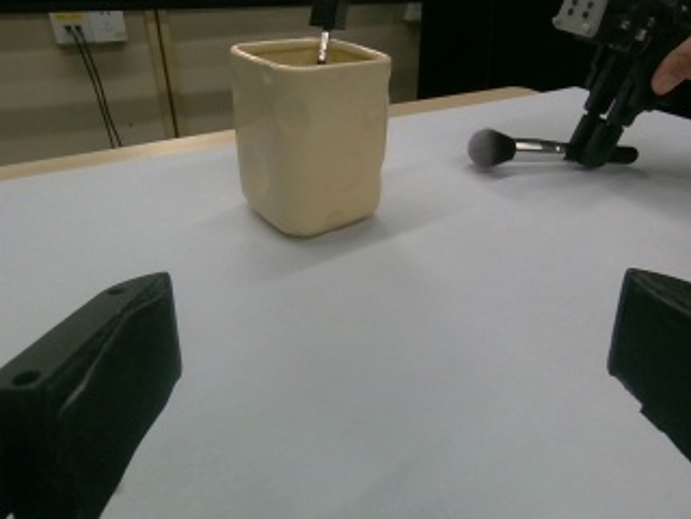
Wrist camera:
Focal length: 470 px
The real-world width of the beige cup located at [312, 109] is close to ninety-six millimetres.
